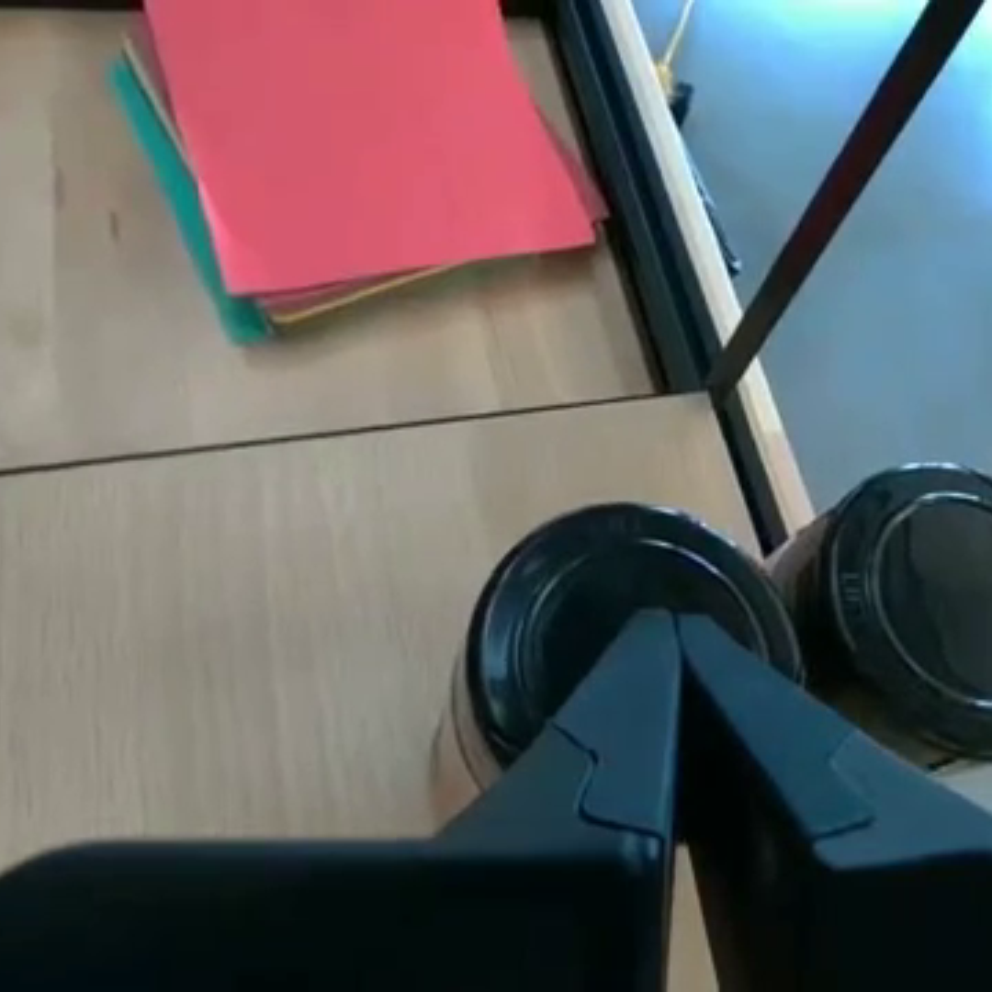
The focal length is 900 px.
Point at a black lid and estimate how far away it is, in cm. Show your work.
Position in the image: (618, 560)
Edges: (465, 659), (765, 573)
Apparent size = sqrt((765 - 465)^2 + (659 - 573)^2) = 312 px
Real size: about 4.0 cm
Depth = focal length * real size / apparent size = 900 * 4.0 / 312 = 11.5 cm
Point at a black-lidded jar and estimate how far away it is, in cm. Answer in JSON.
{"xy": [938, 582], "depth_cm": 12.1}
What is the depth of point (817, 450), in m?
1.29
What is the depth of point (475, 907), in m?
0.04
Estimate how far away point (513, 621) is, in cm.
11.2
